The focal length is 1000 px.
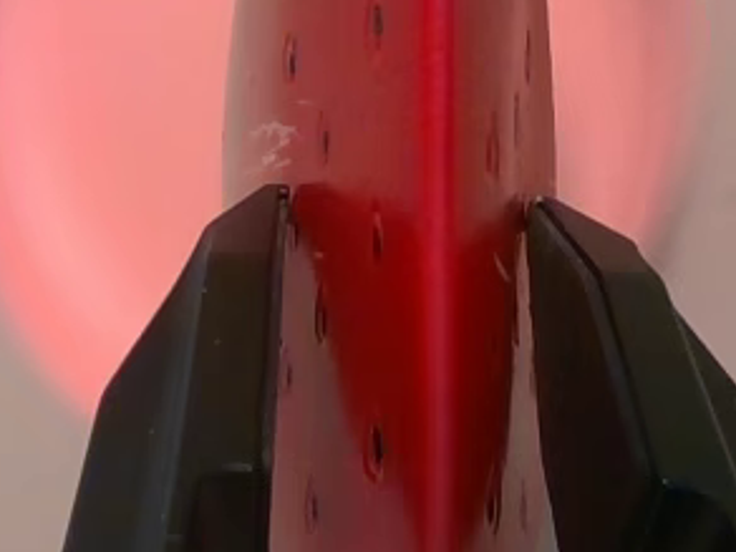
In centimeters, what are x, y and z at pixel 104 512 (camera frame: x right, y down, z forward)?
(-2.1, 1.9, 8.0)

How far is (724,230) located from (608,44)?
0.039 m

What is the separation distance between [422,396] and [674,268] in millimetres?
103

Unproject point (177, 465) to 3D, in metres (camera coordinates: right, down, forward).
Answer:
(-0.015, 0.015, 0.081)

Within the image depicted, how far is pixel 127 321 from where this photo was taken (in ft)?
0.842

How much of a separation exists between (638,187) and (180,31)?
116 mm

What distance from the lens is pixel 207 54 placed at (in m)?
0.229

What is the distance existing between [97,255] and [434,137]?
18.0 centimetres

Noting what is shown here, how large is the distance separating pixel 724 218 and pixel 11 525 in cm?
24.8

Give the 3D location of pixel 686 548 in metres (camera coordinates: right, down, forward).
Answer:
(0.026, 0.022, 0.084)

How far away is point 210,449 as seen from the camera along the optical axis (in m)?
0.082

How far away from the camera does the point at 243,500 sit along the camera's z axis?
0.269 feet

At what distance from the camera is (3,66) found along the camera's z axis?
0.851 feet

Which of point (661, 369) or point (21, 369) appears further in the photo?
point (21, 369)

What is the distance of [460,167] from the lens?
0.320 ft

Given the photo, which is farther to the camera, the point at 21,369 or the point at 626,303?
the point at 21,369

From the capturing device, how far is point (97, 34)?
24.6cm

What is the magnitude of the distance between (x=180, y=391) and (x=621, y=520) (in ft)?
0.128

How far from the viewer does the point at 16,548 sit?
325 millimetres

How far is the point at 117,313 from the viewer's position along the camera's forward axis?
0.257 metres
